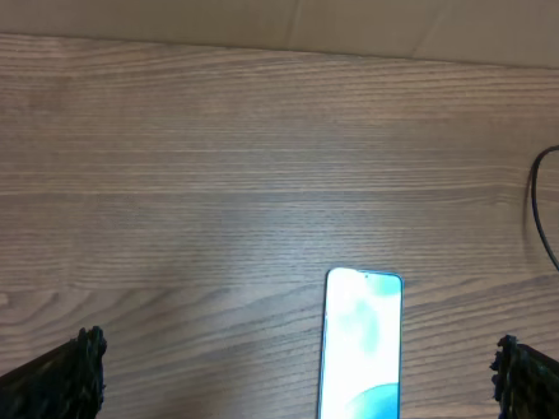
In the wrist camera image, what side-to-side and up-down translation aligns the tool tip with the phone at 358,413? Use millimeters. -> I'd say 49 mm to the right and 255 mm down.
How far in front of the end effector tip, along its axis, is the phone at 358,413? Use millimeters. -> The phone at 358,413 is 186 mm ahead.
